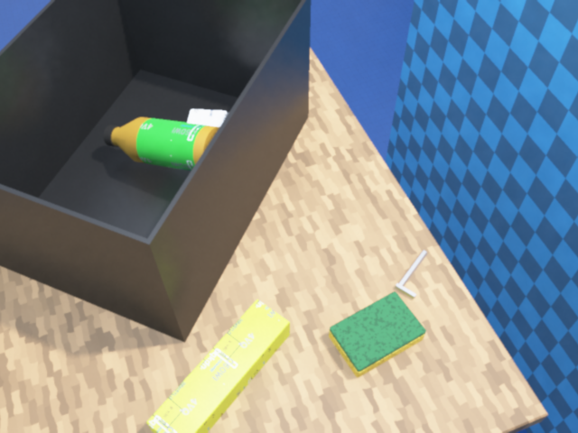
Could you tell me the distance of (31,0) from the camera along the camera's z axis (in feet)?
7.20

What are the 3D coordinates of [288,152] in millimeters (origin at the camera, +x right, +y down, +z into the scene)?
(-1, -93, 911)

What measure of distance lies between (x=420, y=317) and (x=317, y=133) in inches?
12.66

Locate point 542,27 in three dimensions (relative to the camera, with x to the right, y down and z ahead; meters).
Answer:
(0.352, -0.264, 0.884)

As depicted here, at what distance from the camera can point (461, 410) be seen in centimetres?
69.6

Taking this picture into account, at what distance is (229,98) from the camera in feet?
3.20

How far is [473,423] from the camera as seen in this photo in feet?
2.26

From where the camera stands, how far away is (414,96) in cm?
131.6

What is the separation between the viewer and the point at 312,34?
6.762ft

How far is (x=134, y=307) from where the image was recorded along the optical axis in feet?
2.35

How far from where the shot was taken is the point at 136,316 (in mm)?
740

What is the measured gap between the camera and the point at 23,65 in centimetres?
75.6

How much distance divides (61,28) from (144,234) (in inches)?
11.43

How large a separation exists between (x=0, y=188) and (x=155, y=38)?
1.400 feet

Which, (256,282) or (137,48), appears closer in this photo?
(256,282)

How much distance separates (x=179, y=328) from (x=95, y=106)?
401mm

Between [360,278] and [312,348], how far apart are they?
4.49 inches

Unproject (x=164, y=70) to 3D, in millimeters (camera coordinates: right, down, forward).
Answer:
(-199, -234, 994)

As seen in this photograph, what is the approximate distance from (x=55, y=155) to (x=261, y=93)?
0.34 meters
